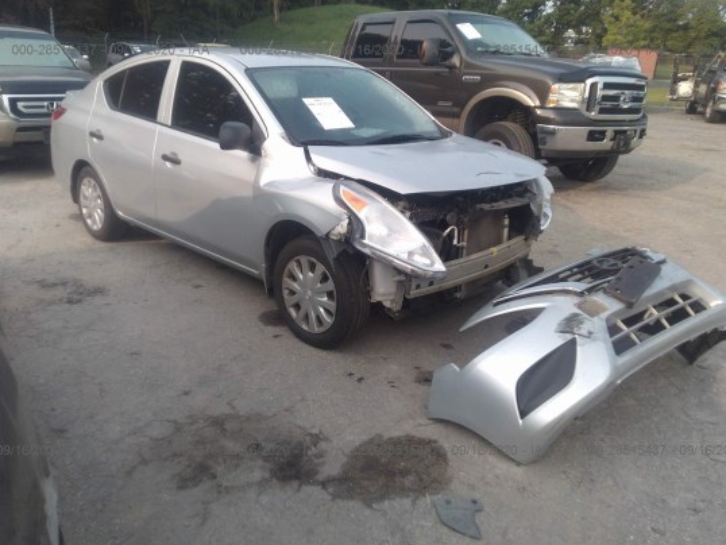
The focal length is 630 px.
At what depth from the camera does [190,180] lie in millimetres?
4482

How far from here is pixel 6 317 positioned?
421cm

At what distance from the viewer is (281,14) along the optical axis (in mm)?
47184

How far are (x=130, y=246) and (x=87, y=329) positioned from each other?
1752 millimetres

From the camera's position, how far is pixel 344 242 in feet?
11.6

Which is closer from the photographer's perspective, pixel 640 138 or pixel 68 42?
pixel 640 138

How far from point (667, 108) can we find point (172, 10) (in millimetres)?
27971

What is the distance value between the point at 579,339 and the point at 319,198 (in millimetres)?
1622

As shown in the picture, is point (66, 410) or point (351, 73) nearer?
point (66, 410)

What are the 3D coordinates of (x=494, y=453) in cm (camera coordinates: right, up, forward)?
(63, -88, 303)

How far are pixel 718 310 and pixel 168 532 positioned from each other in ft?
10.0

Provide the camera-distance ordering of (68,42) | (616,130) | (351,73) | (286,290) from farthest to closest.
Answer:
(68,42) > (616,130) > (351,73) > (286,290)

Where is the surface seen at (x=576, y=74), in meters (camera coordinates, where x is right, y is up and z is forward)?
(2.53, 2.34, 7.57)

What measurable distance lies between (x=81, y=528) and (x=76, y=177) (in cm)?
414

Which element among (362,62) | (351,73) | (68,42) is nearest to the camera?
(351,73)

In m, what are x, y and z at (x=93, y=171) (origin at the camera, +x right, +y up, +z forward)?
(-2.39, 0.89, 5.52)

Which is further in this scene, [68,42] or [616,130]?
[68,42]

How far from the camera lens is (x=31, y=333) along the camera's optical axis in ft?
13.2

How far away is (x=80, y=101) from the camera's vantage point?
571 centimetres

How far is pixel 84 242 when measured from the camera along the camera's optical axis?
5853mm

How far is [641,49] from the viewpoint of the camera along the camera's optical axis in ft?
117

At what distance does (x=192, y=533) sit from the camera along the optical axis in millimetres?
2481

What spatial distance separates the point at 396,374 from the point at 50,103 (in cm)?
663
